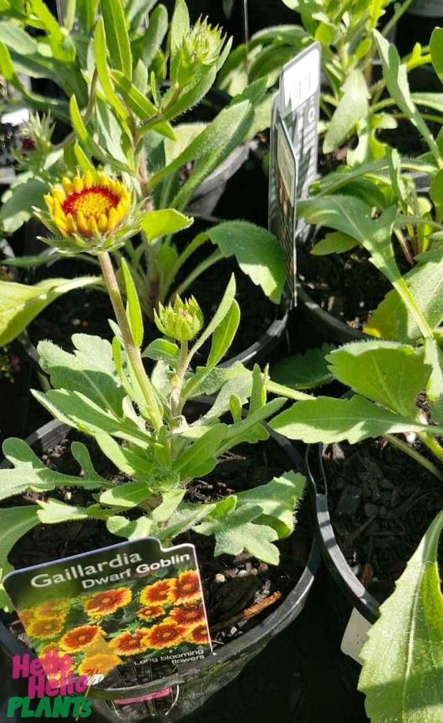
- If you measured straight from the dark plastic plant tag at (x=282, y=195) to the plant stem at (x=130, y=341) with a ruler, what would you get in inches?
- That's roughly 5.0 inches.
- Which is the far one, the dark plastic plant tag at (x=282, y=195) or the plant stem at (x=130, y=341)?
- The dark plastic plant tag is further away.
